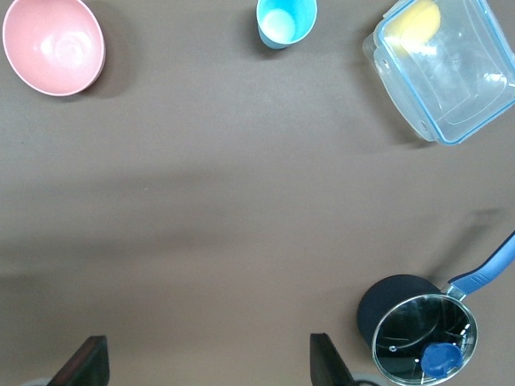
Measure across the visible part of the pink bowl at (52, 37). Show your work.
True span ≈ 13.3 cm
Opposite edges: (4, 47), (104, 47)
Span in pixels = 104 − 4 = 100 px
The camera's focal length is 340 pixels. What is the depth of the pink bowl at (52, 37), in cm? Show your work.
Depth = focal length × true span ÷ span in pixels = 340 × 13.3 ÷ 100 = 45.2 cm
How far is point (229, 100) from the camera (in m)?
0.535
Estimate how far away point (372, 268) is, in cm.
60.9
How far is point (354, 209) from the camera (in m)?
0.582
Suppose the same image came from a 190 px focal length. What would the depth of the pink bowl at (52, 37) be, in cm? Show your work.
Depth = focal length × true span ÷ span in pixels = 190 × 13.3 ÷ 100 = 25.3 cm
